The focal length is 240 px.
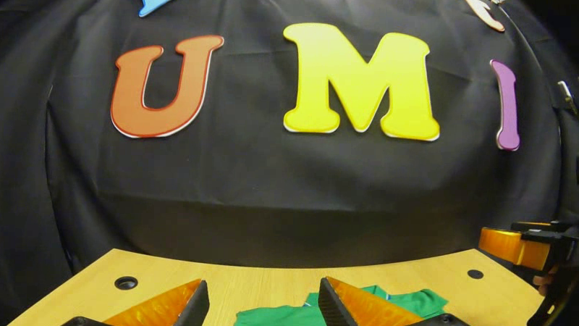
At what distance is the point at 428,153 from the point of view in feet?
1.42

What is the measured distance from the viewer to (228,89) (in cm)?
44.2

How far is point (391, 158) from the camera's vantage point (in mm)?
433

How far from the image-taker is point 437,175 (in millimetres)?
434

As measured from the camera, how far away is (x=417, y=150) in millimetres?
433

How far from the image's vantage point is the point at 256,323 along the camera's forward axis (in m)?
0.26

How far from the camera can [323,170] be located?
0.43 meters

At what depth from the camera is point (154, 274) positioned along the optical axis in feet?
1.19

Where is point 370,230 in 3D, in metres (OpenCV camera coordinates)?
(0.174, 0.154, 0.446)

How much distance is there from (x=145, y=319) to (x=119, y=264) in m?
0.46

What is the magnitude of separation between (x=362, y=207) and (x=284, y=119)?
245 millimetres

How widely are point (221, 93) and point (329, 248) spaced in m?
0.43

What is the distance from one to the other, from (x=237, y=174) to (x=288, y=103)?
18.5 centimetres

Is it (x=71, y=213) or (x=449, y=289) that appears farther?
(x=71, y=213)

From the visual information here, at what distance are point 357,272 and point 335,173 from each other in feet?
0.83

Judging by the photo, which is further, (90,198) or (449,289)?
(90,198)

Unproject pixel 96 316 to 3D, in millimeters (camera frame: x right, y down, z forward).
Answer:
(-310, 271, 189)

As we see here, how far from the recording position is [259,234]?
44.2 centimetres

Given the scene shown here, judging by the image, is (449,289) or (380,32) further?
(380,32)

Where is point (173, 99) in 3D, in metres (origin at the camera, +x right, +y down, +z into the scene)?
(-0.246, -0.164, 0.441)

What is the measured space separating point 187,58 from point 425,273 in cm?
77.8
